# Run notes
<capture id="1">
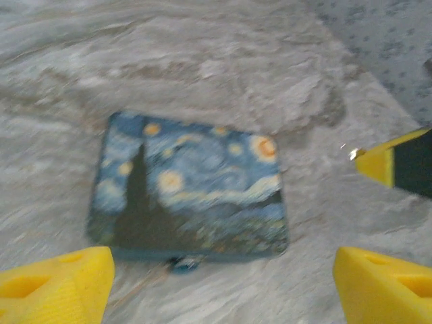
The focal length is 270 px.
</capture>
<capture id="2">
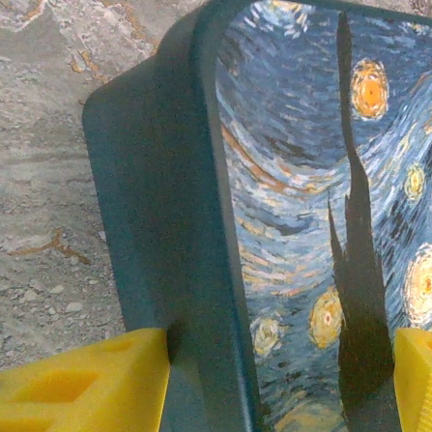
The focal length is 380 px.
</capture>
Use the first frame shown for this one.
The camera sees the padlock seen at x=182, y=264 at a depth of 10 inches.
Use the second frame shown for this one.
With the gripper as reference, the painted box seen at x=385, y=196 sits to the right.
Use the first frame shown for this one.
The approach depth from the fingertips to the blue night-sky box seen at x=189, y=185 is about 5 inches.
